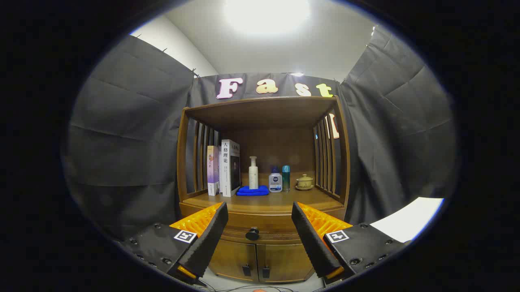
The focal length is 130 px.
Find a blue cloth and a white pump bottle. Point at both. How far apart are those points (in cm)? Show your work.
Blue cloth: at (262, 191), depth ≈ 54.0 cm
White pump bottle: at (253, 169), depth ≈ 60.6 cm
Gap in the image plane ≈ 10.5 cm
Depth gap = 60.6 - 54.0 = 6.6 cm
Distance = sqrt(gap in the image plane^2 + depth gap^2) = sqrt(10.5^2 + 6.6^2) = 12.4 cm
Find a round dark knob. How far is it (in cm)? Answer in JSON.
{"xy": [252, 235], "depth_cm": 30.3}
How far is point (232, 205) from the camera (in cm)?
40.1
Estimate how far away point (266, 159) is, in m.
0.714
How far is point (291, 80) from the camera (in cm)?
161.2
